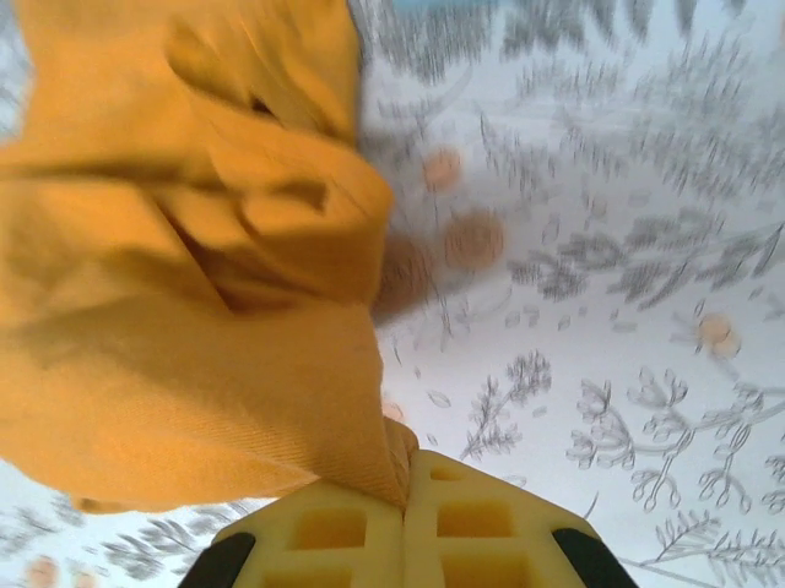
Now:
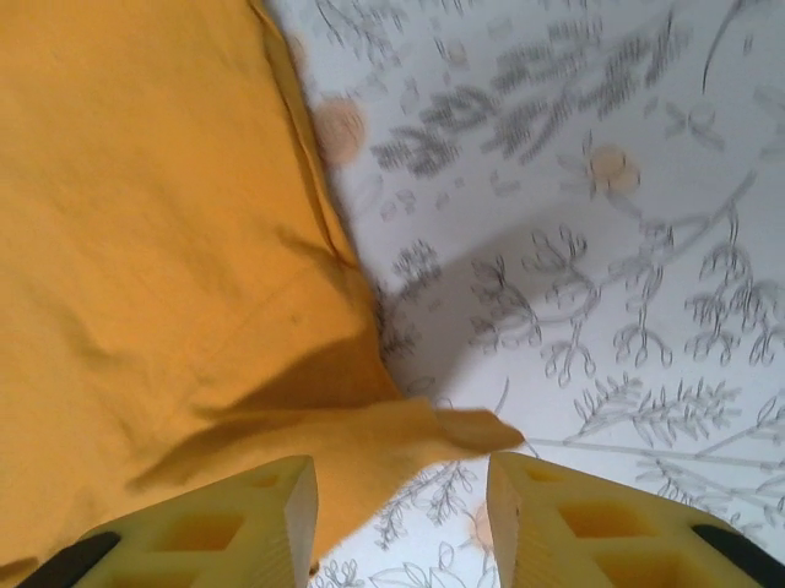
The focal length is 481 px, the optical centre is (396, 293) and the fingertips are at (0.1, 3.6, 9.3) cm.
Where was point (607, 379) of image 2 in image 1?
[690, 513]
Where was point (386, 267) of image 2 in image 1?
[501, 368]
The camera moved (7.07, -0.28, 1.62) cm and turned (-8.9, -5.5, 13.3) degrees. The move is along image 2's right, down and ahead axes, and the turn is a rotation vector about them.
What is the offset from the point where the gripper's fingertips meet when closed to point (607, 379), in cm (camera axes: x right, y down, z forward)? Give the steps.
Match in image 1: (690, 513)
Lens distortion: small
Corrected for the turn = (690, 513) rotated by (8.9, 5.5, -13.3) degrees = (777, 362)
Shift in x = 777 - 607 = 170 px
Pixels from centre = 777 - 396 = 381 px
Depth = (focal length × move right - pixels from centre × move ahead) / shift = (481 × 7.07 - 381 × 1.62) / 170 = (3400.67 - 617.22) / 170 = 2783.45 / 170 = 16.4 cm
Right of the camera = (x - centre x) × depth / focal length = (607 - 396) × 16.4 / 481 = 7.2 cm
Down from the camera = (y - centre y) × depth / focal length = (379 - 293) × 16.4 / 481 = 2.9 cm
From the fingertips = (right, down, depth) - fingertips = (7.2, 2.9, 16.4) - (0.1, 3.6, 9.3) = (7.1, -0.7, 7.1) cm
Between the fingers? no
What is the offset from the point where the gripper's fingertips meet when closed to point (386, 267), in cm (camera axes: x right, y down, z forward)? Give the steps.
Match in image 1: (501, 368)
Lens distortion: small
Corrected for the turn = (501, 368) rotated by (8.9, 5.5, -13.3) degrees = (555, 262)
Shift in x = 555 - 386 = 169 px
Pixels from centre = 555 - 396 = 159 px
Depth = (focal length × move right - pixels from centre × move ahead) / shift = (481 × 7.07 - 159 × 1.62) / 169 = (3400.67 - 257.58) / 169 = 3143.09 / 169 = 18.6 cm
Right of the camera = (x - centre x) × depth / focal length = (386 - 396) × 18.6 / 481 = -0.4 cm
Down from the camera = (y - centre y) × depth / focal length = (267 - 293) × 18.6 / 481 = -1.0 cm
From the fingertips = (right, down, depth) - fingertips = (-0.4, -1.0, 18.6) - (0.1, 3.6, 9.3) = (-0.5, -4.6, 9.3) cm
Between the fingers? no
